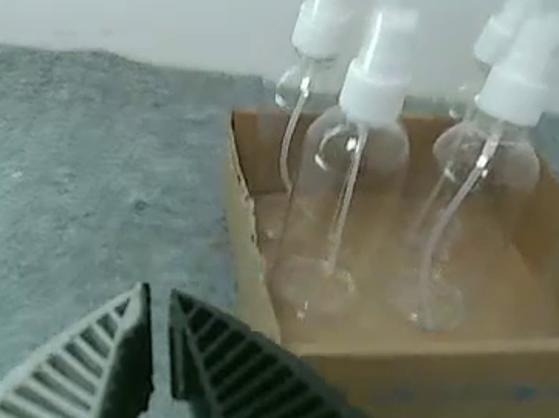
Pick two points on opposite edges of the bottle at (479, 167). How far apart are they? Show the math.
Actual span ~ 4.3 cm
Opposite edges: (434, 154), (535, 185)
Span in pixels = sqrt((535 - 434)**2 + (185 - 154)**2) = 106 px
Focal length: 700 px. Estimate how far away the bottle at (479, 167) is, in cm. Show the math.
Depth = focal length * actual span / span in pixels = 700 * 4.3 / 106 = 28.4 cm
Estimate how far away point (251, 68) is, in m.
0.500
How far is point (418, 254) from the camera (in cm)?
35.8
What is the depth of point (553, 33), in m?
0.249
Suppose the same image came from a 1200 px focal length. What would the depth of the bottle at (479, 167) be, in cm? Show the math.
Depth = focal length * actual span / span in pixels = 1200 * 4.3 / 106 = 48.7 cm
